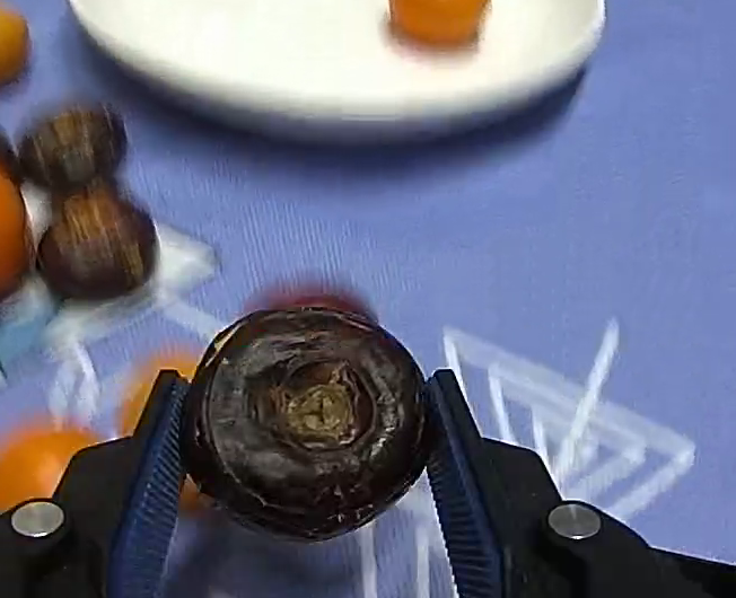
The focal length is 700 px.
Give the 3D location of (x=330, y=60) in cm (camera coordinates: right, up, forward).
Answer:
(-1.5, 10.1, 28.4)

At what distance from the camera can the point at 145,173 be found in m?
0.242

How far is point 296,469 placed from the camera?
0.344ft

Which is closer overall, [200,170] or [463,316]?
[463,316]

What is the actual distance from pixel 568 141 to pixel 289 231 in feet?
0.407

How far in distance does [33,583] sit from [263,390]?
51mm

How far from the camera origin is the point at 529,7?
1.036ft

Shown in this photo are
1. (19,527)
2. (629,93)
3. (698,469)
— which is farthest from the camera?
(629,93)

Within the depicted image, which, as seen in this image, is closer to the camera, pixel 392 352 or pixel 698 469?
pixel 392 352

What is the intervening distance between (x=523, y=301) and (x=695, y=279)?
0.070 meters

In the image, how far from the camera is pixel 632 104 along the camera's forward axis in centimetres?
29.4

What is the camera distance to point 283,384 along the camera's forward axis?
11.0cm

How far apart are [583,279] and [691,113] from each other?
12.7 cm

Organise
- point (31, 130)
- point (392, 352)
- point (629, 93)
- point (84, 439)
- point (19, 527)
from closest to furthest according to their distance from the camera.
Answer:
point (19, 527) < point (392, 352) < point (84, 439) < point (31, 130) < point (629, 93)

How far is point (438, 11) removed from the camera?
27.2 cm

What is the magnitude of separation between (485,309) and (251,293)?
0.075 m

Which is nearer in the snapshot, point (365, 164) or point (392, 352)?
point (392, 352)

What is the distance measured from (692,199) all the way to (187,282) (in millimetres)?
198

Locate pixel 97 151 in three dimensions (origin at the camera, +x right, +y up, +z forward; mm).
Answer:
(-94, 50, 225)

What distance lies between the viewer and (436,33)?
0.918ft

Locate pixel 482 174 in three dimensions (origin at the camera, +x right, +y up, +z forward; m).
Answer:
(0.044, 0.046, 0.258)

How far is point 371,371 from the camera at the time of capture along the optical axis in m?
0.113

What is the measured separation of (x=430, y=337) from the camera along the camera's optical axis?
8.40 inches
